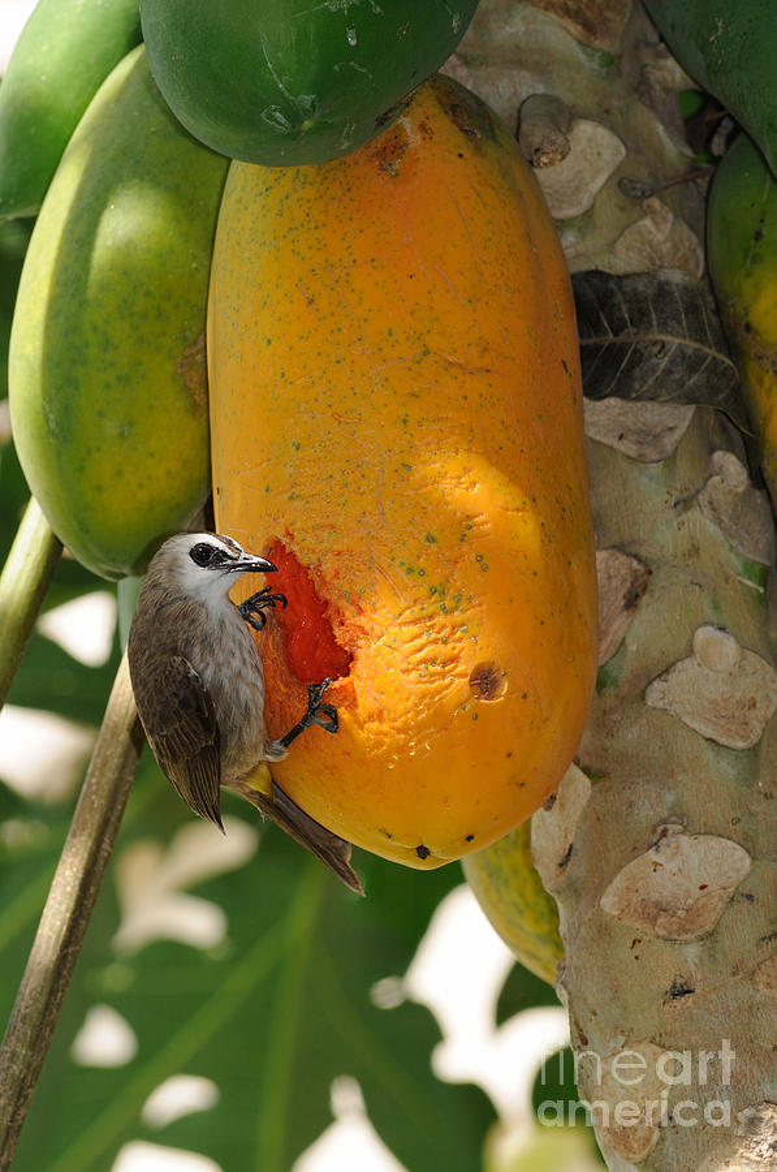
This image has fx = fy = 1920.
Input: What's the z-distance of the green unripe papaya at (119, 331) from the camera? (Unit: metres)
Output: 0.941
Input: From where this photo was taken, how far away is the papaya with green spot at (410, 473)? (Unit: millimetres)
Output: 804
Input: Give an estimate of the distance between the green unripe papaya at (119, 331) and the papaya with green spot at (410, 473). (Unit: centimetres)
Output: 21.1
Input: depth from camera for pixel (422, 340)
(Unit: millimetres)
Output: 826
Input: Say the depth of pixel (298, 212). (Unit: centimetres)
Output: 86.3
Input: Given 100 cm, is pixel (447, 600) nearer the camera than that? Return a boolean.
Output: true
